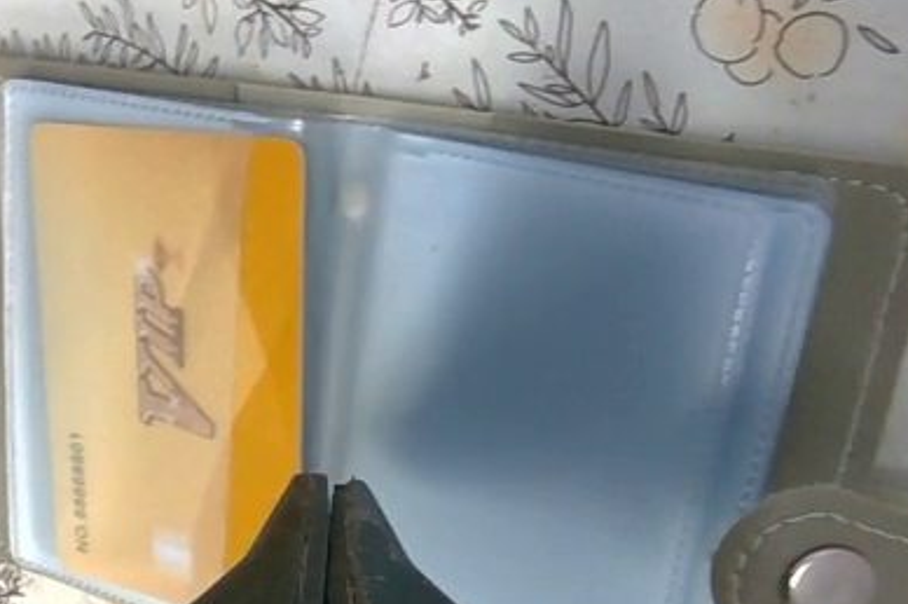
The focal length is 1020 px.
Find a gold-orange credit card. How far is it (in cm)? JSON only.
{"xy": [164, 204], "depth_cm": 17.4}
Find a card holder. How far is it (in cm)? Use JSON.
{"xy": [614, 307], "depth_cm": 14.5}
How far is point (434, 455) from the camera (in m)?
0.164
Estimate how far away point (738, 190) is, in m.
0.134
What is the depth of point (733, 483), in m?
0.143
